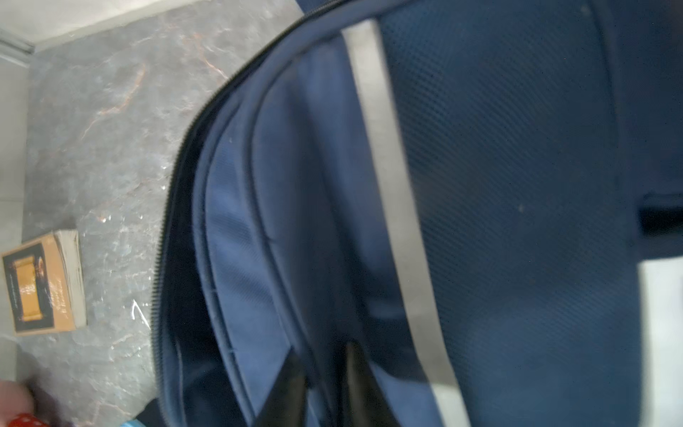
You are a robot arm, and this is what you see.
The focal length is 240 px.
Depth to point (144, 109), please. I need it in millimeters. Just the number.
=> 327
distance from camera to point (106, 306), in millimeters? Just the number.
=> 356
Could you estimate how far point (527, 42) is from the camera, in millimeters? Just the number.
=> 78
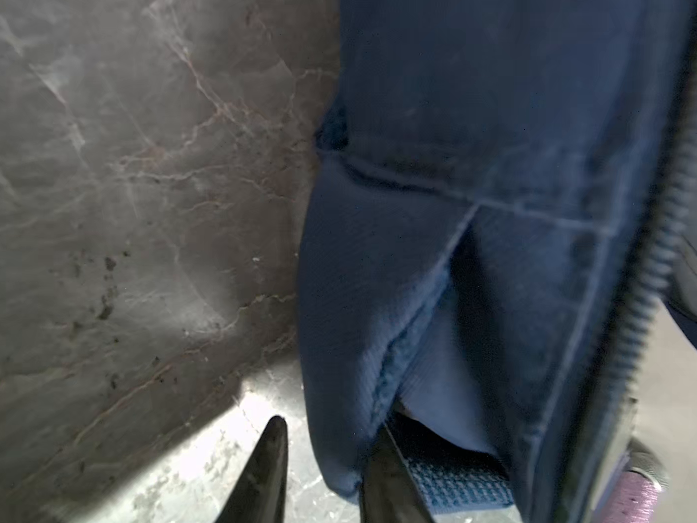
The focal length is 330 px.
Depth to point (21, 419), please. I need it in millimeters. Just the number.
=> 66
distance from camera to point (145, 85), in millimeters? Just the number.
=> 71
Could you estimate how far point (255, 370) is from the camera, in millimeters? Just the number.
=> 101
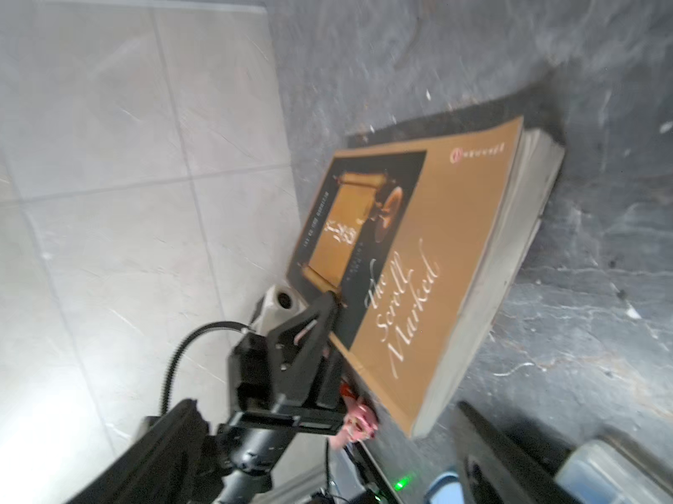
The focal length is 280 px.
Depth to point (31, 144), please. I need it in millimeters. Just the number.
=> 419
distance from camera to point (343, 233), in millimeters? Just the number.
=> 245
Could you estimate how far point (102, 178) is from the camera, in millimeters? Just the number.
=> 464
